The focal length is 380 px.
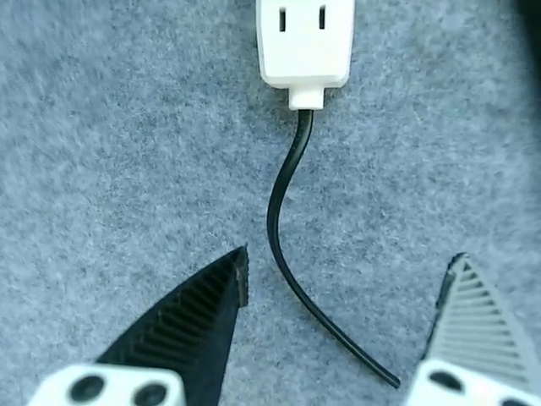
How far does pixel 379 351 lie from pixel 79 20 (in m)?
0.182

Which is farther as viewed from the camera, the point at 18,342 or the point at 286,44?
the point at 18,342

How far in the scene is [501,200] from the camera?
0.133 metres

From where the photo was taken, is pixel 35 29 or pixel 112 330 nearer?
pixel 35 29

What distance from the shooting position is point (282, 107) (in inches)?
5.64

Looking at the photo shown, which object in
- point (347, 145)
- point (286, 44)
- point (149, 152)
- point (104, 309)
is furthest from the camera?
point (104, 309)

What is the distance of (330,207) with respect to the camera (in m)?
0.148

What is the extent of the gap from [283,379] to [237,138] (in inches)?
4.30

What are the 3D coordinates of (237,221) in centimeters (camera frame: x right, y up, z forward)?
(-1.3, -0.7, 16.0)

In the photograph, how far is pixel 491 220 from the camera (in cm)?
13.5

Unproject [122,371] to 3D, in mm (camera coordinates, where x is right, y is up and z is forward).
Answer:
(-29, -33, 76)

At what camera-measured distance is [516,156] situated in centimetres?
12.8

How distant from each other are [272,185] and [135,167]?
6.1 cm

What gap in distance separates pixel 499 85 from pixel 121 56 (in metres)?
0.139

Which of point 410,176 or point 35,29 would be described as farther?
point 35,29

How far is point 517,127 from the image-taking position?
4.97 inches

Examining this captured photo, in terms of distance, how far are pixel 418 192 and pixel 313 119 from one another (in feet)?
0.152

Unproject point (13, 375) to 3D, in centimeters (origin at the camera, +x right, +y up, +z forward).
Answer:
(-14.5, -9.7, 21.5)

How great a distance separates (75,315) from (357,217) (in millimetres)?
148

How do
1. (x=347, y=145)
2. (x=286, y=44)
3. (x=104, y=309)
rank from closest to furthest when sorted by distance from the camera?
(x=286, y=44) → (x=347, y=145) → (x=104, y=309)

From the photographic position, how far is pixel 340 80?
0.122m

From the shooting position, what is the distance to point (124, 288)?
18.2 centimetres

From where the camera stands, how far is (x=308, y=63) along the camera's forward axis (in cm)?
11.9
